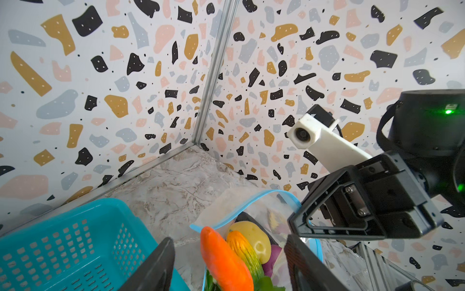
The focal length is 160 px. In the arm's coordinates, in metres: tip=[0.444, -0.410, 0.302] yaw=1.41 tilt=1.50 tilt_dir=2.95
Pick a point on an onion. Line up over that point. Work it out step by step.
Onion: at (275, 252)
Where the gripper would land: below the picture
Gap right in the picture ~ 0.165 m
Gap up in the picture ~ 0.131 m
Picture right, in the arm's axes = (cos(yaw), sin(yaw)) = (cos(1.41), sin(1.41)) = (0.160, 0.987)
Picture up, in the arm's axes = (-sin(yaw), cos(yaw)) = (-0.987, 0.160)
Move = gap right * picture right + gap up * picture up = 0.165 * (0.160, 0.987) + 0.131 * (-0.987, 0.160) = (-0.103, 0.184) m
New position = tip + move = (0.444, -0.410) + (-0.103, 0.184) = (0.341, -0.226) m
Distance to move = sqrt((-0.103)**2 + 0.184**2) = 0.211 m
Lined up before the move (within 0.02 m)? 0.211 >= 0.02, so no
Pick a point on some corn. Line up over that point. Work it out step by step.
Corn: at (242, 248)
Where the gripper would land: below the picture
Gap right in the picture ~ 0.077 m
Gap up in the picture ~ 0.104 m
Picture right, in the arm's axes = (cos(yaw), sin(yaw)) = (cos(1.41), sin(1.41)) = (0.160, 0.987)
Picture up, in the arm's axes = (-sin(yaw), cos(yaw)) = (-0.987, 0.160)
Move = gap right * picture right + gap up * picture up = 0.077 * (0.160, 0.987) + 0.104 * (-0.987, 0.160) = (-0.090, 0.093) m
New position = tip + move = (0.444, -0.410) + (-0.090, 0.093) = (0.354, -0.317) m
Distance to move = sqrt((-0.090)**2 + 0.093**2) = 0.129 m
Lined up before the move (within 0.02 m)? 0.129 >= 0.02, so no
